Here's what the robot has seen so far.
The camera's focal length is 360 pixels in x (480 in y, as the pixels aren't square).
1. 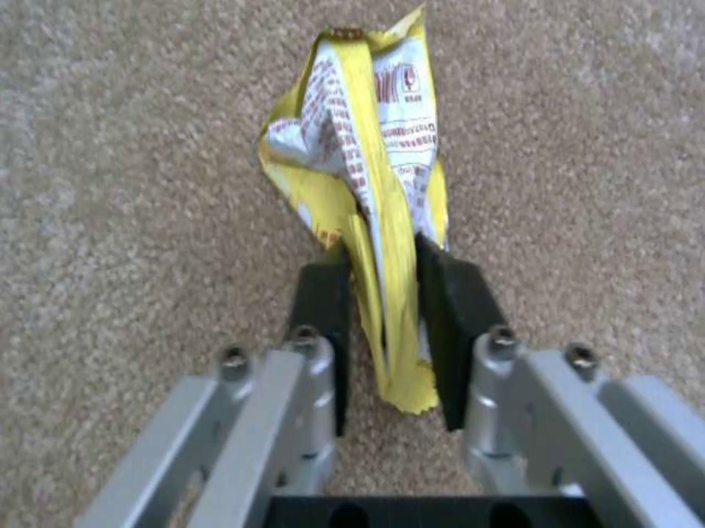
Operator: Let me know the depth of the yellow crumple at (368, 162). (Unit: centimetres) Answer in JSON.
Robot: {"estimate_cm": 11.3}
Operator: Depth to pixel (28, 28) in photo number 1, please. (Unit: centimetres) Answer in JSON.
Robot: {"estimate_cm": 15.1}
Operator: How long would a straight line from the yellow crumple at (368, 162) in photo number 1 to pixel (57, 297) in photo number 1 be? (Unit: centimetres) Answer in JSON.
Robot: {"estimate_cm": 13.7}
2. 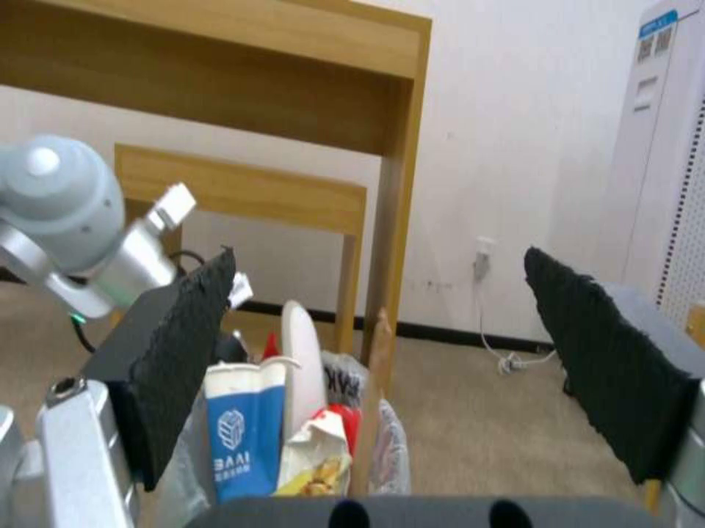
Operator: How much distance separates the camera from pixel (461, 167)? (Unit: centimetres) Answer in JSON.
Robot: {"estimate_cm": 154.5}
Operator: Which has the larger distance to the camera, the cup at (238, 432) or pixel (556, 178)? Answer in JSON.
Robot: {"estimate": "pixel (556, 178)"}
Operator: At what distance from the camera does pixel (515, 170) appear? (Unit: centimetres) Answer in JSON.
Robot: {"estimate_cm": 156.9}
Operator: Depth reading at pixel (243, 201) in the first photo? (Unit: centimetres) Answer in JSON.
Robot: {"estimate_cm": 15.7}
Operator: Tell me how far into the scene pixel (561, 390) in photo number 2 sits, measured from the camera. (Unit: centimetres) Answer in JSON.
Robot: {"estimate_cm": 137.6}
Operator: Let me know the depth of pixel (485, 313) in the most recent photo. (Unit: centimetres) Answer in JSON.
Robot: {"estimate_cm": 162.4}
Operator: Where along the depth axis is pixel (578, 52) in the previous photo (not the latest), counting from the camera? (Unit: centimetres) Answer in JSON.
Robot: {"estimate_cm": 17.5}
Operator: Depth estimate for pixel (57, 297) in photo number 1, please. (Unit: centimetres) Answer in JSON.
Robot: {"estimate_cm": 14.8}
